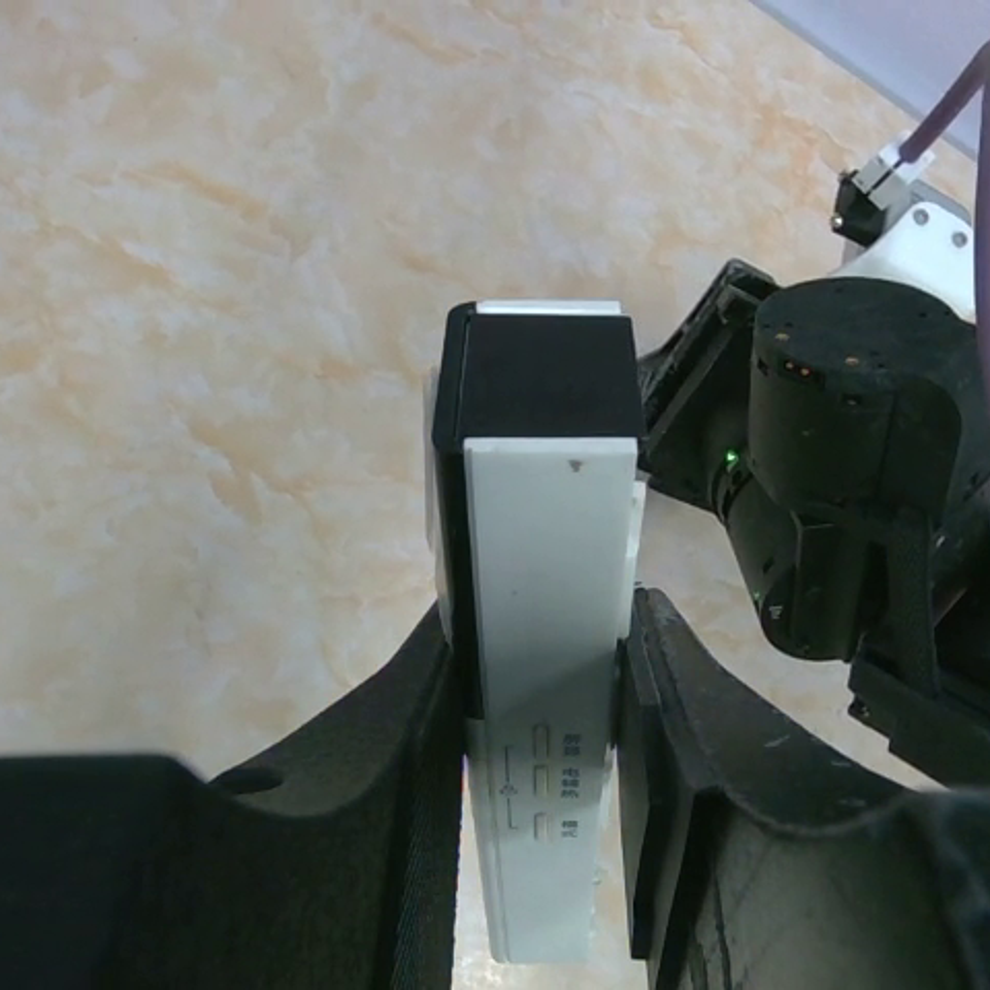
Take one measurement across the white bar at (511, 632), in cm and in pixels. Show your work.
Physical span ~ 2.3 cm
Edges: (446, 632), (628, 632)
Span in the image = 628 - 446 = 182 px
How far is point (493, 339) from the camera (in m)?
0.104
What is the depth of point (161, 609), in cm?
34.9
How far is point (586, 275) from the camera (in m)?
0.479
